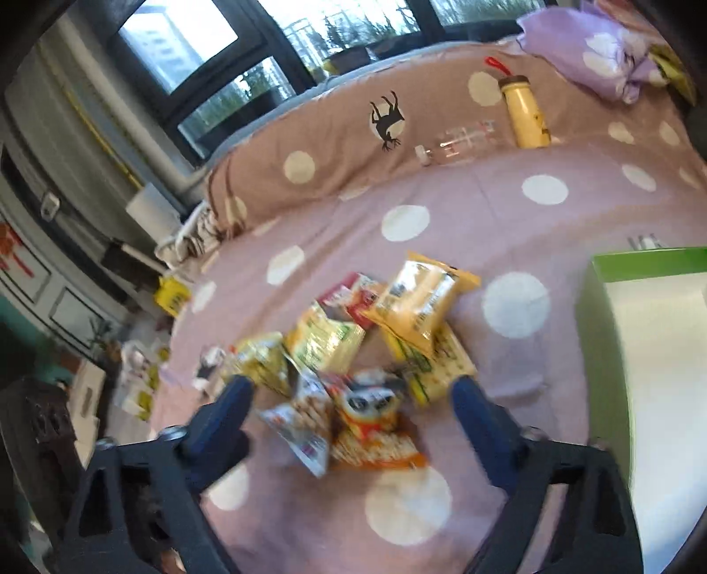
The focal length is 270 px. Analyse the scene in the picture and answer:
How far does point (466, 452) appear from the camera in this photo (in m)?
0.174

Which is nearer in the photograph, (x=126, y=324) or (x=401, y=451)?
(x=401, y=451)

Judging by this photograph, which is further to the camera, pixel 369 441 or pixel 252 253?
pixel 252 253

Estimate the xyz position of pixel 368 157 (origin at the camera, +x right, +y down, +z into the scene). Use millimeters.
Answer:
(33, -282, 479)

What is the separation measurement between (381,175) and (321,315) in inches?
13.69

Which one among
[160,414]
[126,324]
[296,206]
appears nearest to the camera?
[160,414]

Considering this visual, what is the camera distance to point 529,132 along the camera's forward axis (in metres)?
0.330

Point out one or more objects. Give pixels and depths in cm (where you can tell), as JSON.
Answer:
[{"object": "green box", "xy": [645, 345]}, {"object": "bedspread", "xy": [508, 208], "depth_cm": 29.1}]

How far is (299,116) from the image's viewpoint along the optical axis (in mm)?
452

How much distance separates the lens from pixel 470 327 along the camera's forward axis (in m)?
0.235

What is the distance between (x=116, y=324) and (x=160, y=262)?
1.213m

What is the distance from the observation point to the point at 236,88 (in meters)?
0.866

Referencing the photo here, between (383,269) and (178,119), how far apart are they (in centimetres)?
131.1

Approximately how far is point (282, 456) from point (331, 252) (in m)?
0.274

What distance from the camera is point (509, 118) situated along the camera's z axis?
35.1 cm

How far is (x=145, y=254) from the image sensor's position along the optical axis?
1124 millimetres

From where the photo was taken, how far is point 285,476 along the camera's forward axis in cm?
22.4

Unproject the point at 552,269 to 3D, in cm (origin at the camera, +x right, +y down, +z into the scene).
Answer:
(20.4, -3.3, 22.1)
